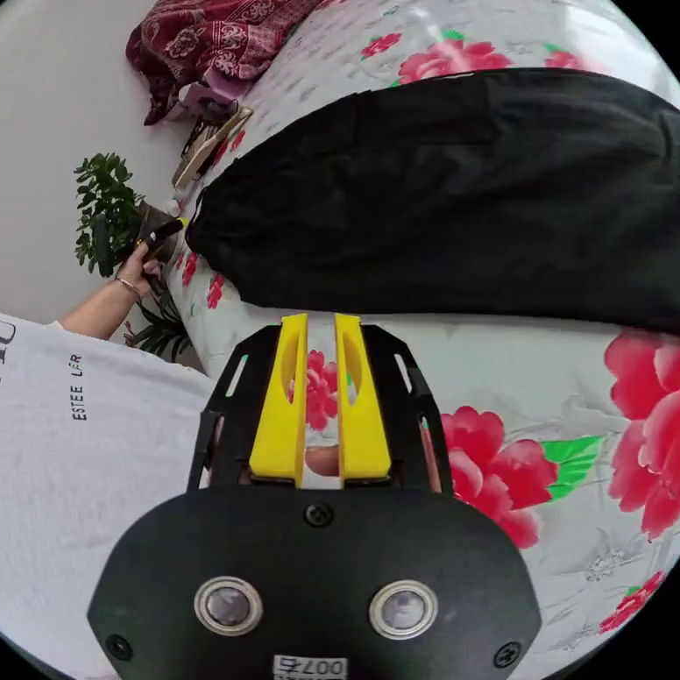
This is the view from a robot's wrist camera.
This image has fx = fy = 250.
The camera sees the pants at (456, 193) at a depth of 155 mm.
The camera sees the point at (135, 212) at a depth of 582 mm.
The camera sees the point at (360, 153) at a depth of 216 mm.
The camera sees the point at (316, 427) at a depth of 240 mm.
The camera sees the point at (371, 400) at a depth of 80 mm.
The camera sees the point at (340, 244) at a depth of 233 mm.
